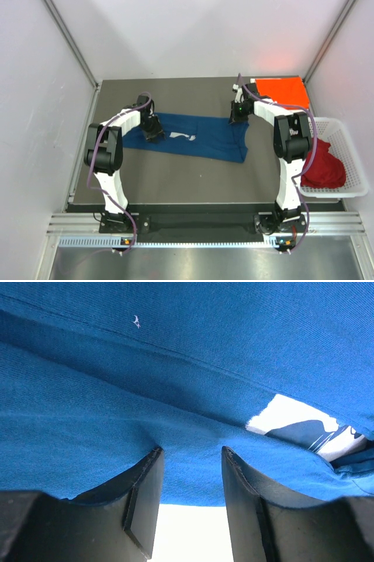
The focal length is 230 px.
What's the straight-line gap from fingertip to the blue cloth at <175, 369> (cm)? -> ~5.8 centimeters.
